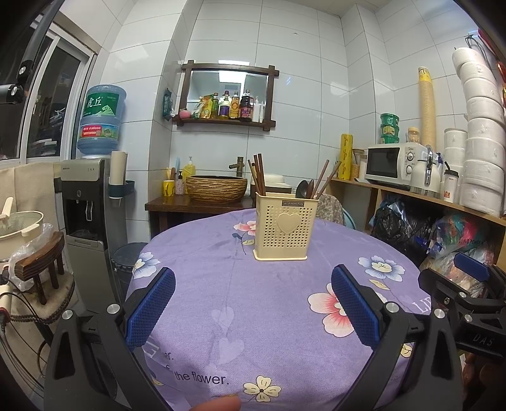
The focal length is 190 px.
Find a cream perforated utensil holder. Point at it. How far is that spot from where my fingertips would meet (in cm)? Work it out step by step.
Where the fingertips would meet: at (253, 262), depth ≈ 13.1 cm
Cream perforated utensil holder: at (286, 226), depth ≈ 43.6 cm
Forward = object depth − fingertip depth = 43.6 − 13.1 = 30.5 cm
Right of the fingertips ≈ 7.5 cm
Down from the fingertips ≈ -0.2 cm
Total distance = √(forward² + right² + down²) = √(30.5² + 7.5² + (-0.2)²) = 31.4 cm
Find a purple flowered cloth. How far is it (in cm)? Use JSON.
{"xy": [253, 316], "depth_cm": 26.4}
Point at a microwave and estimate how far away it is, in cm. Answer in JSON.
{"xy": [394, 166], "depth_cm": 89.1}
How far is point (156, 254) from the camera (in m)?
0.413
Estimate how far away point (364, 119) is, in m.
1.240
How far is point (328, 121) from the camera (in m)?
1.443
